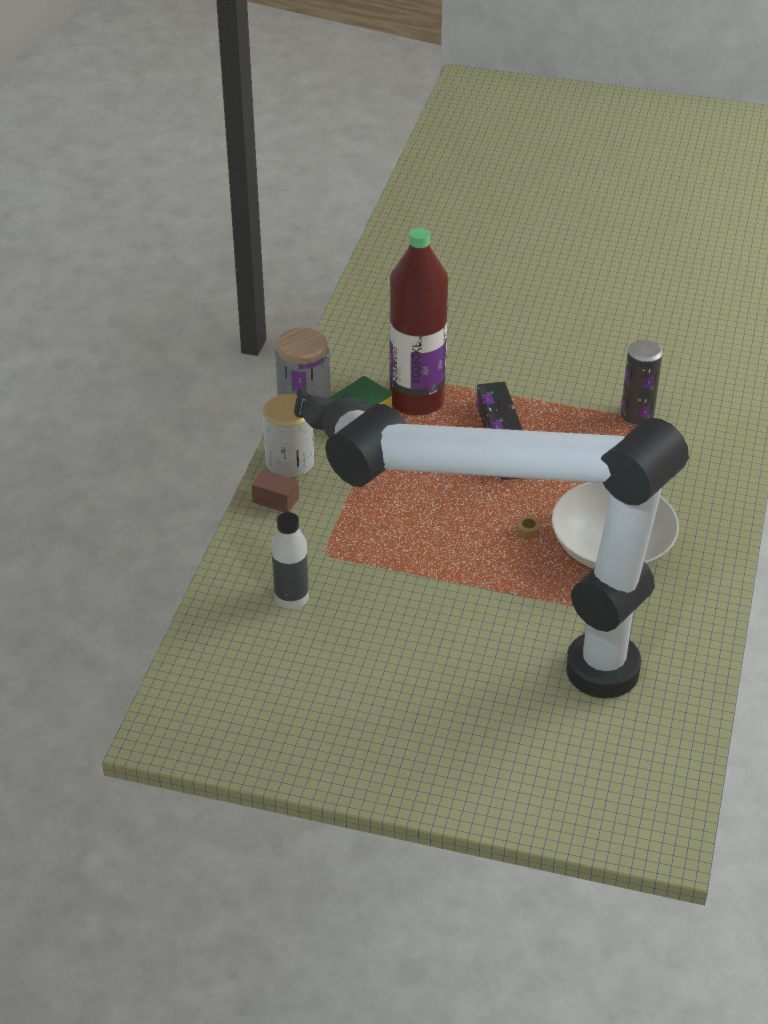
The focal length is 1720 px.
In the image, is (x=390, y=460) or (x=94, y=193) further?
(x=94, y=193)

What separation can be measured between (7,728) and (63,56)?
8.651 feet

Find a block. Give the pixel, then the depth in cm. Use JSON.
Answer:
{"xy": [275, 491], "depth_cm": 253.1}

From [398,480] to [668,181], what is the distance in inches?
38.74

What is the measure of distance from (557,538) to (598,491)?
12.7 centimetres

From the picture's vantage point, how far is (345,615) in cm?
239.6

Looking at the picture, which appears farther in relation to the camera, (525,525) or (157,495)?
(157,495)

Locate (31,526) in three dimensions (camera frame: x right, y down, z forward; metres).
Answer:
(-0.750, 0.031, 3.665)

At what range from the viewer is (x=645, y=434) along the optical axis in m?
2.025

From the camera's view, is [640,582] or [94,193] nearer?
[640,582]

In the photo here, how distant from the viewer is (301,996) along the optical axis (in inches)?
111.59

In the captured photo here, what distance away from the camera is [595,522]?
8.287 ft

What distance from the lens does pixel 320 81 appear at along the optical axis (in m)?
5.073

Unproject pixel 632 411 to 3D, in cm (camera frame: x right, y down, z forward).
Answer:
(38.6, -15.6, 267.7)

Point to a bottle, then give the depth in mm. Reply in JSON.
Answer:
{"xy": [418, 328], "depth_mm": 2600}

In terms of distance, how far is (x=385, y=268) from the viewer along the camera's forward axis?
118.64 inches

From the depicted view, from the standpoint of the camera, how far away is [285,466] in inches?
101.84

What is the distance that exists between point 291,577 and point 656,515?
549mm

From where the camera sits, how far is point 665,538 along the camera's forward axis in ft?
8.122
